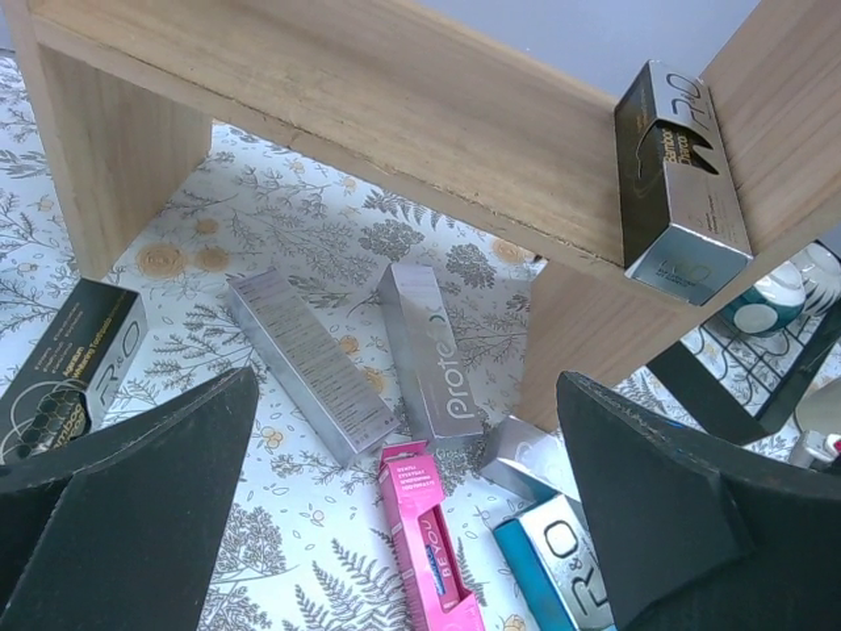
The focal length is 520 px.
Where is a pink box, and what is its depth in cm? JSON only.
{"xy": [442, 605], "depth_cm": 32.7}
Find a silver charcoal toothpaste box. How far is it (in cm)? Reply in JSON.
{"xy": [442, 414], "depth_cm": 39.8}
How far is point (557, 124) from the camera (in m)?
0.35
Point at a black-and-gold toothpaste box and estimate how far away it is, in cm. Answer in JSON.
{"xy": [59, 395], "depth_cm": 30.8}
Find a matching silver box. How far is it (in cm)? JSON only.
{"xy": [527, 460], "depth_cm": 39.9}
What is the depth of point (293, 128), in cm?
25.9
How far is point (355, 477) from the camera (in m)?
0.39
